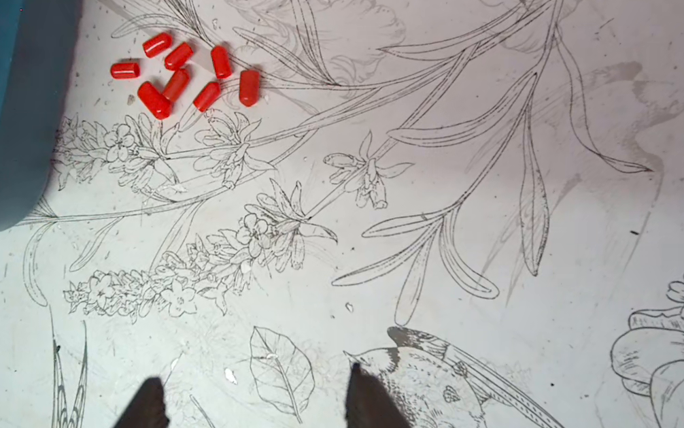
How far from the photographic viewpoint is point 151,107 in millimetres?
257

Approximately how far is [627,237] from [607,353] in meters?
0.05

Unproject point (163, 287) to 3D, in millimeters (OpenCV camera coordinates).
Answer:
(-107, 40, 266)

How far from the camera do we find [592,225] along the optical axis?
0.25 m

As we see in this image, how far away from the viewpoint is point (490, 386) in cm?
25.8

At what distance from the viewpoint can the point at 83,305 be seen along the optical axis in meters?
0.27

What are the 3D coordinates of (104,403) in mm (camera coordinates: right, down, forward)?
(-142, 105, 269)

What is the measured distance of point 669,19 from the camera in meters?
0.25

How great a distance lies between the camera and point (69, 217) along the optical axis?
26.8 centimetres

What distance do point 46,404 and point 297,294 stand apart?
170 millimetres

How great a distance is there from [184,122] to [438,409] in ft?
0.65

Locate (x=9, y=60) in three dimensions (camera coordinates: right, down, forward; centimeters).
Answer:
(-17.3, -7.3, 20.5)

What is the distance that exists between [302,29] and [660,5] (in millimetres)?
180

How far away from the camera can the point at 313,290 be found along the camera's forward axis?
261 mm

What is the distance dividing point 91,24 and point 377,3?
18.3 cm

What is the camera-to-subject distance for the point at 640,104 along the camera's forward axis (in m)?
0.25

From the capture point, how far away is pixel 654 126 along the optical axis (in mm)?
251

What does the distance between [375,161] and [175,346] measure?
15.1 cm
